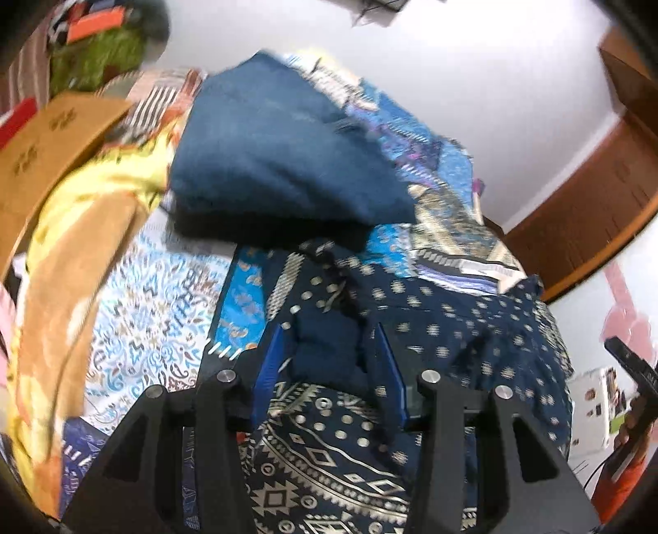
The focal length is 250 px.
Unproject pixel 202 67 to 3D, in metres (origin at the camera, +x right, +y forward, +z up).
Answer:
(-0.705, 0.937, 1.087)

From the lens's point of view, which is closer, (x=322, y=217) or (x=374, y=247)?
(x=322, y=217)

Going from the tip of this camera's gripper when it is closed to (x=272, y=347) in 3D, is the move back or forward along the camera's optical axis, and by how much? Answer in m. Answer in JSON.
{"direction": "back", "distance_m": 0.037}

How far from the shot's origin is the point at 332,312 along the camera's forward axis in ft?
0.82

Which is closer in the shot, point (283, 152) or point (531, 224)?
point (283, 152)

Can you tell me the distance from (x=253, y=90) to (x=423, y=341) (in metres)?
0.31

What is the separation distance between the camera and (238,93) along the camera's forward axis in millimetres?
205

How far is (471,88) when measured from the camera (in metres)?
1.05

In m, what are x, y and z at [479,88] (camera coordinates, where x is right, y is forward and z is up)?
(0.897, 1.037, 1.063)

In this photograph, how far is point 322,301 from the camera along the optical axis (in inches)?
9.95

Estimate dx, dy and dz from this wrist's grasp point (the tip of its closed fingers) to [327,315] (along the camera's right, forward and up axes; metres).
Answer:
(-0.002, 0.117, -0.016)

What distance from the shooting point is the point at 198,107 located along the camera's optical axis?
0.588ft

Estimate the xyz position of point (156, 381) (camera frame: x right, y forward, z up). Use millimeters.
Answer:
(-159, 172, -107)

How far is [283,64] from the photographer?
10.69 inches

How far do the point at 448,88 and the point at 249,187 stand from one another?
4.993 feet

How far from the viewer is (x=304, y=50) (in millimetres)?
948

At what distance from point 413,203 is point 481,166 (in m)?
1.79

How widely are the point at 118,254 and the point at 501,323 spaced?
0.42 m

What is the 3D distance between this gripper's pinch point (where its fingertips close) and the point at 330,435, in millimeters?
120

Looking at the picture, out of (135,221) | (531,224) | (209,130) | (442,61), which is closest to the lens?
(209,130)

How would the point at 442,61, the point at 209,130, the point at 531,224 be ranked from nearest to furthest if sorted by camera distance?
the point at 209,130 < the point at 442,61 < the point at 531,224

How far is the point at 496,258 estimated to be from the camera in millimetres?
363

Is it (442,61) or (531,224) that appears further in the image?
(531,224)

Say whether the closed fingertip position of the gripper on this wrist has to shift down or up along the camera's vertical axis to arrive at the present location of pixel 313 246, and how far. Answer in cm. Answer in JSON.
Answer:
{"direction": "up", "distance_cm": 5.3}

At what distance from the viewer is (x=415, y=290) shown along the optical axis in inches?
9.77

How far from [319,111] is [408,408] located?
12.54 inches

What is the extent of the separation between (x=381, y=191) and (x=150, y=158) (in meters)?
0.27
